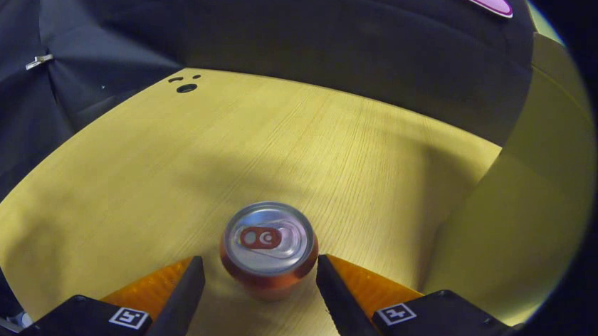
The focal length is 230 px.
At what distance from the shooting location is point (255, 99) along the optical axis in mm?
449

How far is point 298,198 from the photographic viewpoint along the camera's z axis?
0.928 feet

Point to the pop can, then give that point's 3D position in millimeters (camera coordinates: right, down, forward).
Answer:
(269, 249), at (-15, 51, 118)

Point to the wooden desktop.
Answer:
(241, 144)

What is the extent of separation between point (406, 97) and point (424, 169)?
19.8cm

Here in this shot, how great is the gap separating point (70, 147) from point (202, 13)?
1.462ft

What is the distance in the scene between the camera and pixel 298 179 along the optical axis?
1.000 feet

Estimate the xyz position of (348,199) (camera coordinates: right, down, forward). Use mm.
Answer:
(65, 46, 287)

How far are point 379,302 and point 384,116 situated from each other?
419mm

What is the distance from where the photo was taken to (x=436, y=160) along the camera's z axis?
0.353m

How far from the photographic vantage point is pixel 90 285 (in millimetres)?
143

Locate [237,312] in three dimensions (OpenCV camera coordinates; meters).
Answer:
(-0.051, 0.160, 0.173)

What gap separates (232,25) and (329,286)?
527mm

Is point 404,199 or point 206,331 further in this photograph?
point 404,199

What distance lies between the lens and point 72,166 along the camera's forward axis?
10.29 inches

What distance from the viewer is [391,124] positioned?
415 mm

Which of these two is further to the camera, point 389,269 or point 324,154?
point 324,154

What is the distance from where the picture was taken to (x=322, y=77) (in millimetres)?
473

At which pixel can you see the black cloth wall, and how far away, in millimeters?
[299,31], 372 millimeters

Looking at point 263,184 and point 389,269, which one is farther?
point 263,184
